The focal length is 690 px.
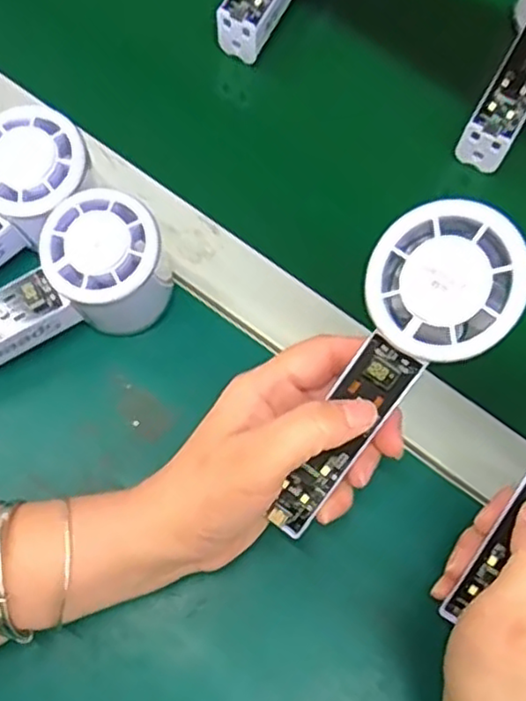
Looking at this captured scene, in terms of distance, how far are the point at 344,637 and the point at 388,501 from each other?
0.236 feet

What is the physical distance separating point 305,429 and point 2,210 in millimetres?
194

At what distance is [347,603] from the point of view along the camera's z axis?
0.336 meters

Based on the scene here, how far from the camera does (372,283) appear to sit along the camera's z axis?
0.277 meters

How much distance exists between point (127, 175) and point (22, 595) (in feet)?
0.836

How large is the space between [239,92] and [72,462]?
276 mm

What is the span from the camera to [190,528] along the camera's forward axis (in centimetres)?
28.3

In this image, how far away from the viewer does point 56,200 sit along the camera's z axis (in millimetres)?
347

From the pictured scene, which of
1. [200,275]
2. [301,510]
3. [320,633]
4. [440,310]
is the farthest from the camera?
[200,275]

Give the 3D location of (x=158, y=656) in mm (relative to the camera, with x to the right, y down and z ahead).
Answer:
(-52, 153, 324)

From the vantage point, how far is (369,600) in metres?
0.335

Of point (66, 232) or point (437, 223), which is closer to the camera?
point (437, 223)

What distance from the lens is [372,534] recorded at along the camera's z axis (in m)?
0.345

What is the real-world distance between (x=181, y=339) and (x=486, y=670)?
0.225 m

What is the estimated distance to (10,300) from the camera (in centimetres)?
34.9

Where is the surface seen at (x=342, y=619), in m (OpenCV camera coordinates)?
(0.040, 0.136, 0.334)

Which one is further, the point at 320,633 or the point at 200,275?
the point at 200,275

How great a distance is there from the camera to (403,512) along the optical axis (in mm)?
344

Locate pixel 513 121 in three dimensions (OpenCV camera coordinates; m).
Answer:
(0.139, -0.125, 0.420)

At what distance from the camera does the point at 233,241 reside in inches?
16.22

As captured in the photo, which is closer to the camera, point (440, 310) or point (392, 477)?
point (440, 310)

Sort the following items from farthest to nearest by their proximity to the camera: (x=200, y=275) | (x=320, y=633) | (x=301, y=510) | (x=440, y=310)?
(x=200, y=275), (x=320, y=633), (x=301, y=510), (x=440, y=310)

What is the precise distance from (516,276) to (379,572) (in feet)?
0.525
